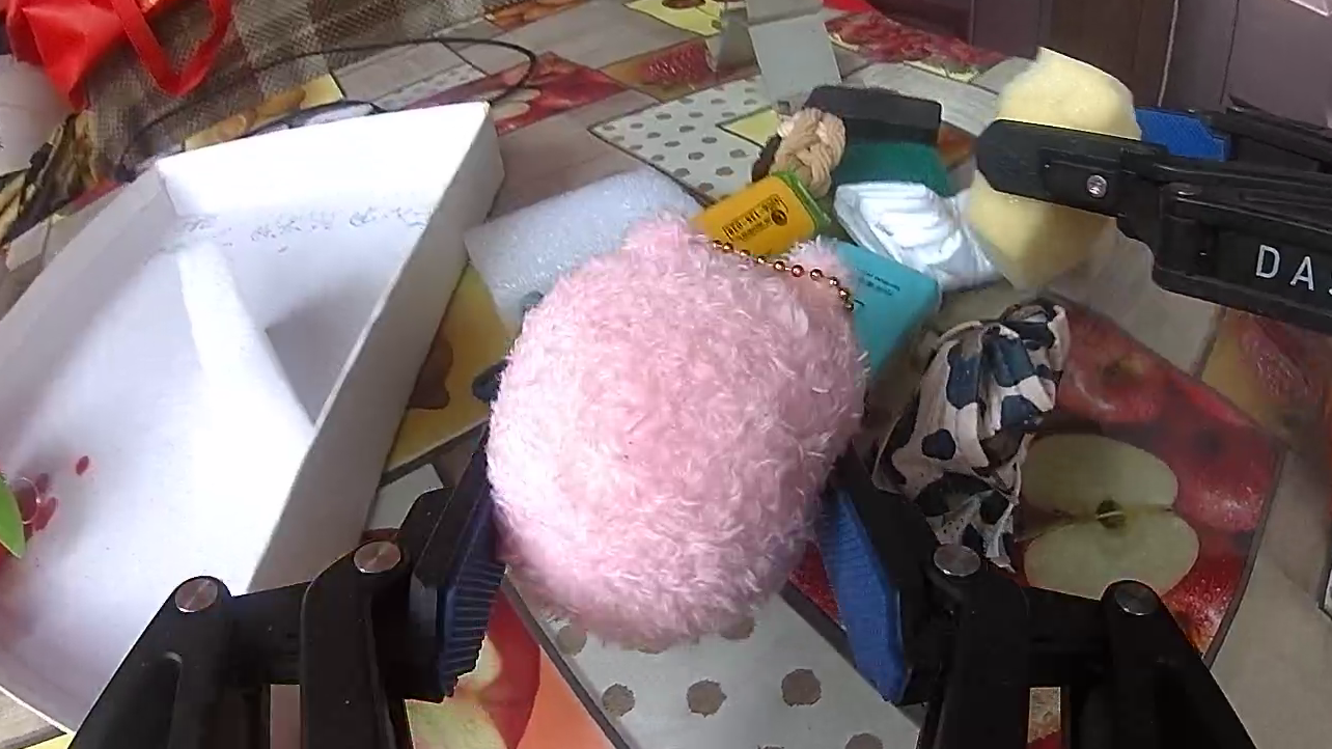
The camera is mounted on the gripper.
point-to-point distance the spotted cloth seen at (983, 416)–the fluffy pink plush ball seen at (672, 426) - 7.5 cm
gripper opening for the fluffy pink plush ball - 5.3 cm
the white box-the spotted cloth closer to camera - the spotted cloth
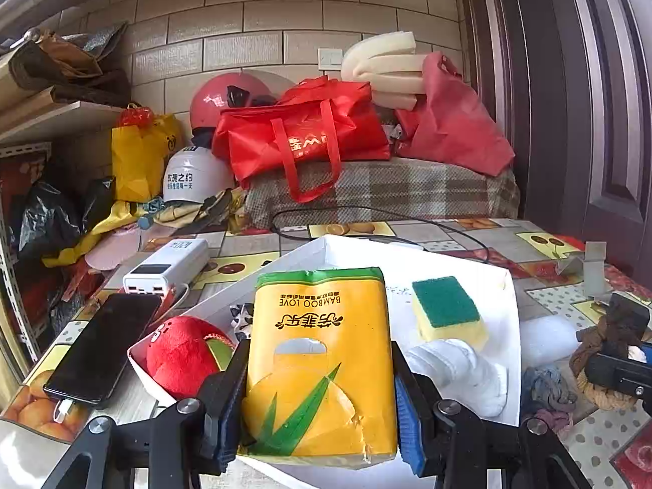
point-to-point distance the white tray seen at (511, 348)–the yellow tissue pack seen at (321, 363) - 18.7 cm
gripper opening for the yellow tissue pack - 4.6 cm
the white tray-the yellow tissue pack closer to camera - the yellow tissue pack
